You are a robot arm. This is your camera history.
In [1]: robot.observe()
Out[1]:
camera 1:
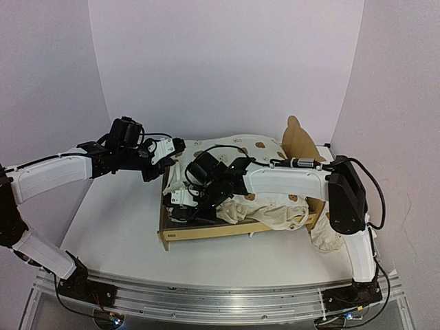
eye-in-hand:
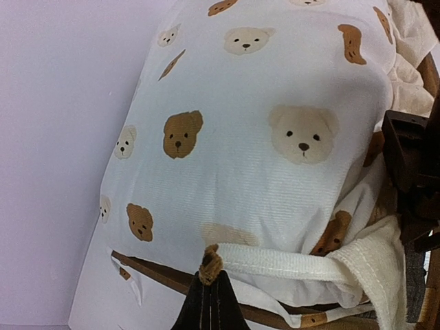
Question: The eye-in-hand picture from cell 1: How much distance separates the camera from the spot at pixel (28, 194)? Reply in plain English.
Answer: Approximately 0.365m.

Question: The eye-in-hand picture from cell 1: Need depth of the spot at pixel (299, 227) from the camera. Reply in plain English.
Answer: Looks like 0.112m.

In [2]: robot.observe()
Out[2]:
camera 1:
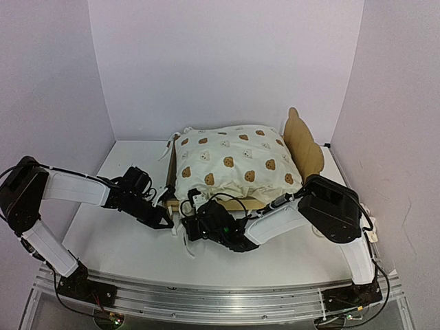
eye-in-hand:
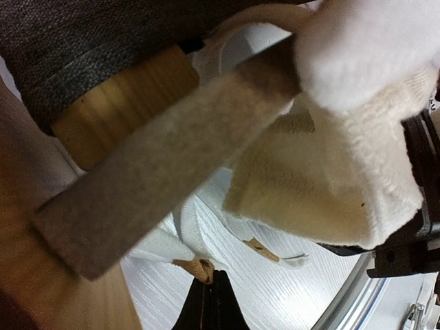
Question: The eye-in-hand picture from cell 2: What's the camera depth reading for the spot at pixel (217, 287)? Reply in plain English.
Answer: Roughly 0.078m from the viewpoint.

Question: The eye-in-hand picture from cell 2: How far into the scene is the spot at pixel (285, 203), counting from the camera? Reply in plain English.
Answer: I'd say 0.079m.

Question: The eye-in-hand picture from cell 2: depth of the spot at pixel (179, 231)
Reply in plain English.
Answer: Somewhere near 0.138m.

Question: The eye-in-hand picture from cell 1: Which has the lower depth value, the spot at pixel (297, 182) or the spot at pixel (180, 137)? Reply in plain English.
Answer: The spot at pixel (297, 182), by the look of it.

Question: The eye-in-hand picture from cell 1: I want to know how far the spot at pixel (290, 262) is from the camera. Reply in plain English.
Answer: Roughly 0.096m from the viewpoint.

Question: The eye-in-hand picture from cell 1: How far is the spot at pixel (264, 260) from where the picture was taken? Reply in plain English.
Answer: The spot at pixel (264, 260) sits about 0.097m away.

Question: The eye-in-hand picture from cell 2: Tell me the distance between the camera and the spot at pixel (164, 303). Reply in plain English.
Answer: 0.122m or so.

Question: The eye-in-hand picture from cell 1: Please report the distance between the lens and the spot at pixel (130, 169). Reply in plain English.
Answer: Approximately 0.205m.

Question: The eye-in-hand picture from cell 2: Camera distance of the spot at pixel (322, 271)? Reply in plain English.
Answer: Depth: 0.193m.

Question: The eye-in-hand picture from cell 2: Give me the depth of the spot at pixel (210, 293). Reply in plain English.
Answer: Looks like 0.075m.

